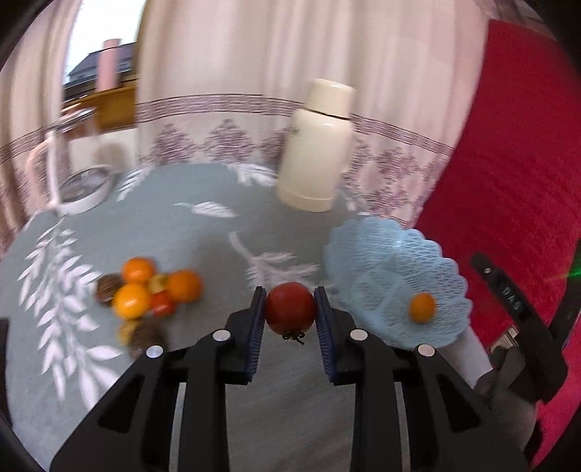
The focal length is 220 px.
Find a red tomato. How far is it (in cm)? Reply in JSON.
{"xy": [290, 308], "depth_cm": 10.7}
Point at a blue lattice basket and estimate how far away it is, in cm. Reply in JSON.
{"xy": [384, 254], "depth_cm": 33.2}
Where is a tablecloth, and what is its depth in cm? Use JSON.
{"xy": [203, 232], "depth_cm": 31.6}
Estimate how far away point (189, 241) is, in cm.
29.6
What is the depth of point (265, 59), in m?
0.416
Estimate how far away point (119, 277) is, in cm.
21.4
